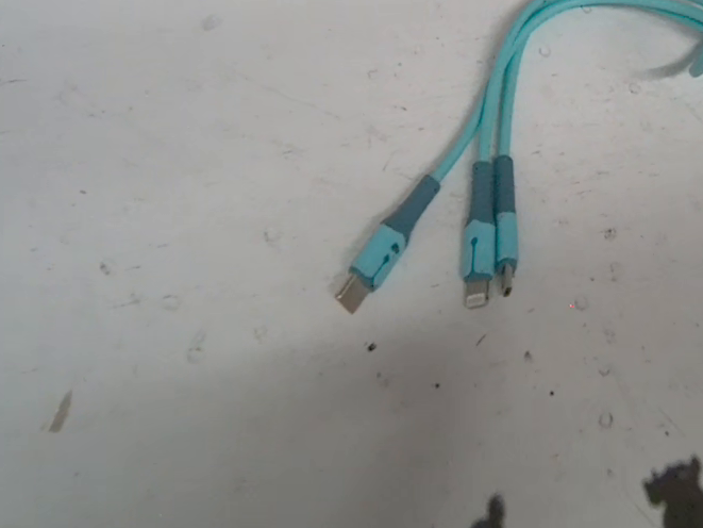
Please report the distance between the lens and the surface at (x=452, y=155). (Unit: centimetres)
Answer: 20.9 centimetres
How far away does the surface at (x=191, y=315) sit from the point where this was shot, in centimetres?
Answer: 20.2 centimetres
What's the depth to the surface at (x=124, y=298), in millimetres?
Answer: 205 millimetres
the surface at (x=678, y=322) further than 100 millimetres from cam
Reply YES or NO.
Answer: YES
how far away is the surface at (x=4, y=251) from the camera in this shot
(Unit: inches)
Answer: 8.4 inches
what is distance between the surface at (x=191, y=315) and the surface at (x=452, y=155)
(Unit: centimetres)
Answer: 7.6 centimetres
